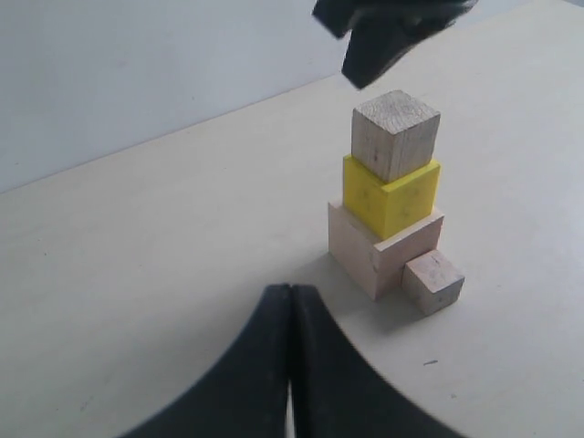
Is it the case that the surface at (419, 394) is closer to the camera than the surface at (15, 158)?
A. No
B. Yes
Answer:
B.
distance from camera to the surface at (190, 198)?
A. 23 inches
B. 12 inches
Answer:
A.
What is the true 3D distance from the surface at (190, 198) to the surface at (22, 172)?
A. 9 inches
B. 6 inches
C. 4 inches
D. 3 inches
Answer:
A.
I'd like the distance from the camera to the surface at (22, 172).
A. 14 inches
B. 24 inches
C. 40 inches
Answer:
B.
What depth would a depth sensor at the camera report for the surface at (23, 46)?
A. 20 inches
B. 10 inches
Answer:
A.
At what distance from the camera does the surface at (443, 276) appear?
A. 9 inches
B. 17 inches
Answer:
B.
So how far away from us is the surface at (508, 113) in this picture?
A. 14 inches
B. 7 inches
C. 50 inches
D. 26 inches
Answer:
D.
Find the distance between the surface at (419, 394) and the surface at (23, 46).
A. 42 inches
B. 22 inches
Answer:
B.
